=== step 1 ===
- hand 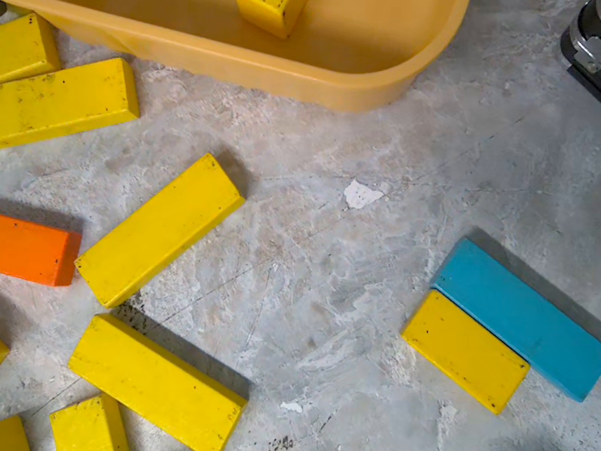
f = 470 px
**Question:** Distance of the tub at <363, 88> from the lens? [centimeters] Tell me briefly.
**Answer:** It's about 20.0 cm away.

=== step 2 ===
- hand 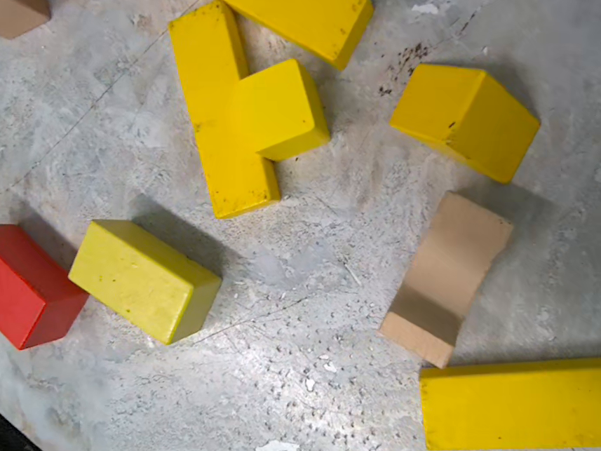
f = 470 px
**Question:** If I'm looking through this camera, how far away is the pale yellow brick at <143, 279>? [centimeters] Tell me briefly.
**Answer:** 21.1 cm from the camera.

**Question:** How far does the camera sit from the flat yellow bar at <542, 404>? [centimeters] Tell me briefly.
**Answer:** Roughly 18.8 cm from the viewpoint.

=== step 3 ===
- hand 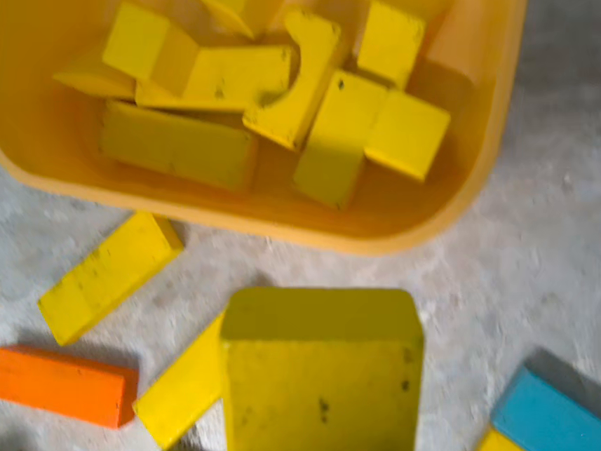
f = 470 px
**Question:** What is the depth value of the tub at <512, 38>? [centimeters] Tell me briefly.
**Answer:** Around 17.8 cm.

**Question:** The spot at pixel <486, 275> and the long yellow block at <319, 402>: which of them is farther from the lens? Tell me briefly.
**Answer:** It would be the spot at pixel <486, 275>.

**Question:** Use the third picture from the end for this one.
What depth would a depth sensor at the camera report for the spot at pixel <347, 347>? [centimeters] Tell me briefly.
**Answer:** It's about 25.1 cm away.

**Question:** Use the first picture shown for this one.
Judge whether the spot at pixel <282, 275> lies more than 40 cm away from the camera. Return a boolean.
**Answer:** false

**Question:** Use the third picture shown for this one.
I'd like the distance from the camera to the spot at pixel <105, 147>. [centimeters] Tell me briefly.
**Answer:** 26.6 cm.

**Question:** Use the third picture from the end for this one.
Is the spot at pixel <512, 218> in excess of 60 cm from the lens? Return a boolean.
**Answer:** false

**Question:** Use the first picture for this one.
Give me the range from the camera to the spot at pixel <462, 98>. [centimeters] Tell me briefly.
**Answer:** The camera is 26.4 cm from the spot at pixel <462, 98>.

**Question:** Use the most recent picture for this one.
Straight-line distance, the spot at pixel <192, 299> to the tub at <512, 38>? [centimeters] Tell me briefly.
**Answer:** Around 19.4 cm, point to point.

